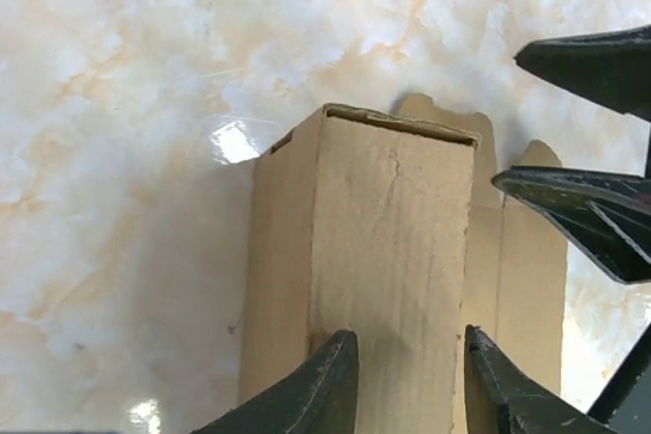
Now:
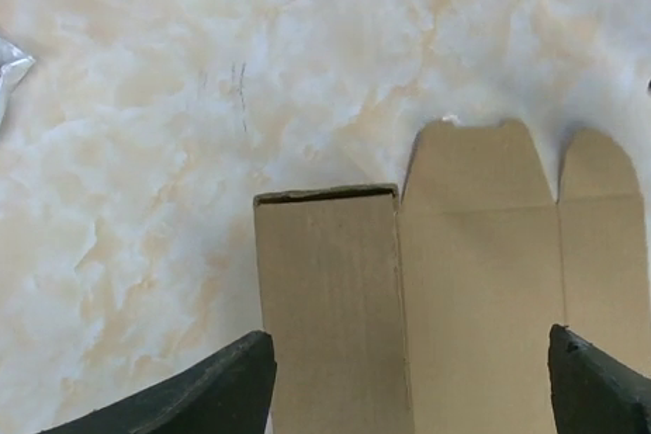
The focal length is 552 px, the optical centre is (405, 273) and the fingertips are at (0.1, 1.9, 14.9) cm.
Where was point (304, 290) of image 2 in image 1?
[366, 234]
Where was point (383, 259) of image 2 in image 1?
[454, 216]
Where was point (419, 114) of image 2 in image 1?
[399, 81]
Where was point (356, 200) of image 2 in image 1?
[436, 142]
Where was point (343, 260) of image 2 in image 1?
[415, 209]
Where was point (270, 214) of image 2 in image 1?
[344, 131]
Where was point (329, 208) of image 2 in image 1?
[410, 143]
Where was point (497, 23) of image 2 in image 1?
[476, 14]
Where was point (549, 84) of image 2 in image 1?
[509, 90]
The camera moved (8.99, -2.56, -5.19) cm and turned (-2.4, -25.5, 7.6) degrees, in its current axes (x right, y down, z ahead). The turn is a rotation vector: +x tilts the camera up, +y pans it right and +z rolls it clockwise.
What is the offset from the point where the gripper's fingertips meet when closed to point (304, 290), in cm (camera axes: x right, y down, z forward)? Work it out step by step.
In image 1: (366, 234)
Lens distortion: small
With the camera's turn undone = (366, 234) rotated by (2.4, 25.5, -7.6) degrees = (614, 195)
Disparity in x = 614 − 304 = 310 px
Pixels from centre = 614 − 405 = 209 px
Depth = (focal length × move right − pixels from centre × move ahead) / disparity = (552 × 8.99 − 209 × (-5.19)) / 310 = (4962.48 − (-1084.71)) / 310 = 6047.19 / 310 = 19.5 cm
Right of the camera = (x − centre x) × depth / focal length = (304 − 405) × 19.5 / 552 = -3.6 cm
Down from the camera = (y − centre y) × depth / focal length = (290 − 273) × 19.5 / 552 = 0.6 cm
From the fingertips = (right, down, depth) − fingertips = (-3.6, 0.6, 19.5) − (0.1, 1.9, 14.9) = (-3.7, -1.3, 4.6) cm
If I closed now, would that point be between the fingertips? no
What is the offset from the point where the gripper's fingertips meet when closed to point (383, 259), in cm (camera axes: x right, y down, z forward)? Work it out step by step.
In image 1: (454, 216)
Lens distortion: small
With the camera's turn undone = (454, 216) rotated by (2.4, 25.5, -7.6) degrees = (720, 156)
Disparity in x = 720 − 383 = 337 px
Pixels from centre = 720 − 405 = 315 px
Depth = (focal length × move right − pixels from centre × move ahead) / disparity = (552 × 8.99 − 315 × (-5.19)) / 337 = (4962.48 − (-1634.85)) / 337 = 6597.33 / 337 = 19.6 cm
Right of the camera = (x − centre x) × depth / focal length = (383 − 405) × 19.6 / 552 = -0.8 cm
Down from the camera = (y − centre y) × depth / focal length = (259 − 273) × 19.6 / 552 = -0.5 cm
From the fingertips = (right, down, depth) − fingertips = (-0.8, -0.5, 19.6) − (0.1, 1.9, 14.9) = (-0.9, -2.4, 4.7) cm
If I closed now, would that point be between the fingertips? no
